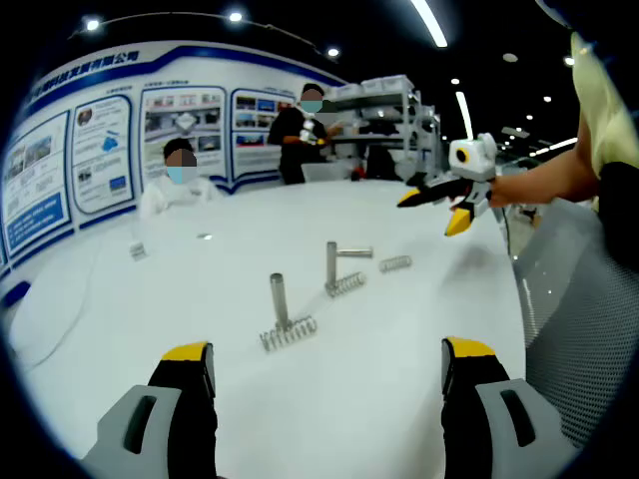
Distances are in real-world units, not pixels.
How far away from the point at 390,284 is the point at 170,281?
32.2 cm

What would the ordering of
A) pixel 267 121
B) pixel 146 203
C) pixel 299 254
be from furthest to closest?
pixel 267 121
pixel 146 203
pixel 299 254

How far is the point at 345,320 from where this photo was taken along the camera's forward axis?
20.4 centimetres

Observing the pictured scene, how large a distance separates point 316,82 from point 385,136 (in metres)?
1.537

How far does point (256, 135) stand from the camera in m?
2.178

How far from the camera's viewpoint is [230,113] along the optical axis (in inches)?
72.25

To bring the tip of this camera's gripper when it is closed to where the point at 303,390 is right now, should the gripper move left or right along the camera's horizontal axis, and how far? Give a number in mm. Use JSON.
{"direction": "left", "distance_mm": 19}

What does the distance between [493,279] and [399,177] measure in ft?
7.111

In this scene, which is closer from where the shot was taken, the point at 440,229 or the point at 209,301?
the point at 209,301

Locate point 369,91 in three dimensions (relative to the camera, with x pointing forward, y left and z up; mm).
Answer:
(2070, -571, 1898)

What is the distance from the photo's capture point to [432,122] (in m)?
2.427

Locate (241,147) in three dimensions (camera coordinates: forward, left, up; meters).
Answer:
(2.095, 0.938, 1.110)

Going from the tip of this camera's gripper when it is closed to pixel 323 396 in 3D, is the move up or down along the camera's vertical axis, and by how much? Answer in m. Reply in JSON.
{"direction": "down", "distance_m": 0.052}

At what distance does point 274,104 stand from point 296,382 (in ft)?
9.349

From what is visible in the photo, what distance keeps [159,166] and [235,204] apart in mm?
1490

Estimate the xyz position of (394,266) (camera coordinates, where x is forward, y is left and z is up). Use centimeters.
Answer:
(30.1, -10.6, -3.3)

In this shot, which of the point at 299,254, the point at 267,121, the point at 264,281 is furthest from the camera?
the point at 267,121

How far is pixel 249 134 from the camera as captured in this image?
83.07 inches

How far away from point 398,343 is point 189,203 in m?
1.334

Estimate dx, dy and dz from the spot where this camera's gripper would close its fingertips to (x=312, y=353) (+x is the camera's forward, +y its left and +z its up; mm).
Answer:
(49, 14, -35)

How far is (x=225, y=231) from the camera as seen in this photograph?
0.477 metres

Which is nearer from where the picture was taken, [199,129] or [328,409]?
[328,409]

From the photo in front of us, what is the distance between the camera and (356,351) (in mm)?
166

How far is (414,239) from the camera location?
41.0 cm

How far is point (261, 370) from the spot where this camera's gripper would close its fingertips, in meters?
0.076

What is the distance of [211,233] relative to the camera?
18.38 inches
